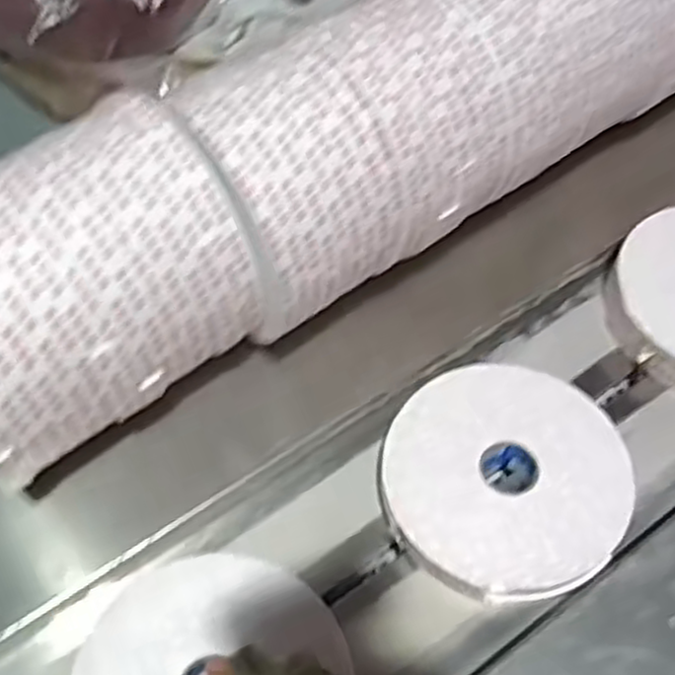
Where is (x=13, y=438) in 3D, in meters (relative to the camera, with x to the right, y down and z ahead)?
(-0.188, 0.059, 0.424)

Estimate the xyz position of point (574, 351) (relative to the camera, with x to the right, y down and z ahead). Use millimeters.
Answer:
(193, 15, 623)

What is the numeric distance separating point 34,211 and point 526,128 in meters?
0.339

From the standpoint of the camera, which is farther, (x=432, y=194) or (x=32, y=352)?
(x=432, y=194)

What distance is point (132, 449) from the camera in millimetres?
540

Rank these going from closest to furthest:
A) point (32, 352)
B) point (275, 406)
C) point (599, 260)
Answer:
1. point (32, 352)
2. point (275, 406)
3. point (599, 260)

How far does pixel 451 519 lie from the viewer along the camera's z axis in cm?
49.8

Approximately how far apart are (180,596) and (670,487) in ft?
1.175

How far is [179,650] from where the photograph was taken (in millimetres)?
441

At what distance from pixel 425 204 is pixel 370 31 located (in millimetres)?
113

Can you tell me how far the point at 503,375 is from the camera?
562 mm

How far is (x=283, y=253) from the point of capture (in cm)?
47.6

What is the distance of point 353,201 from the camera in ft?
1.634

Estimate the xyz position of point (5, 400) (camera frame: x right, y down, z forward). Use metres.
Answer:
(-0.187, 0.036, 0.415)

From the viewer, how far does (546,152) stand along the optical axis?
0.601 meters

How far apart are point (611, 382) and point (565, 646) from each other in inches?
9.88

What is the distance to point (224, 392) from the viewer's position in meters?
0.566

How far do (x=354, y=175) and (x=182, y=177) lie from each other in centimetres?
10.8

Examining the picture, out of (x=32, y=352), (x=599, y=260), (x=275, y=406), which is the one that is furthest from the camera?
(x=599, y=260)

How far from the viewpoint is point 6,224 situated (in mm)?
424

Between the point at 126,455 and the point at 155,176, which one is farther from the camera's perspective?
the point at 126,455

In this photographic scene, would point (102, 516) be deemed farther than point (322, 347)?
No

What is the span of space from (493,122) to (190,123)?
20.5 cm
